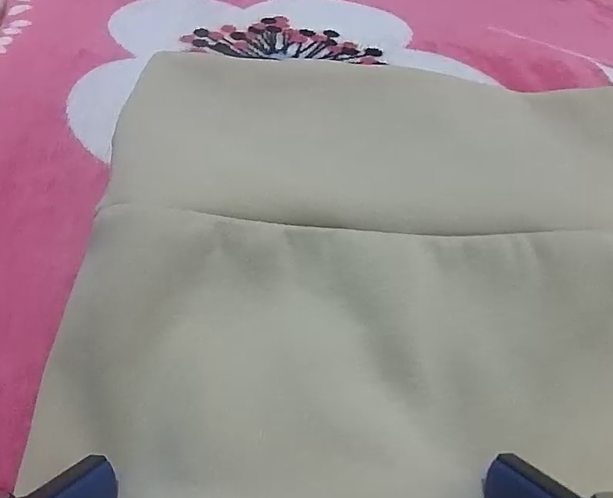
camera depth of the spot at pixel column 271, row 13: 0.364m.
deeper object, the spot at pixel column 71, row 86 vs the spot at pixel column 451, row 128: The spot at pixel column 71, row 86.
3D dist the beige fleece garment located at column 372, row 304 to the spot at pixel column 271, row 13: 0.262m.
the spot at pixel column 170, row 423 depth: 0.150m.
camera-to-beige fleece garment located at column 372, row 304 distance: 0.175m.
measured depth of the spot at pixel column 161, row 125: 0.205m.
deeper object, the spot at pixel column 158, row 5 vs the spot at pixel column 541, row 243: The spot at pixel column 158, row 5.
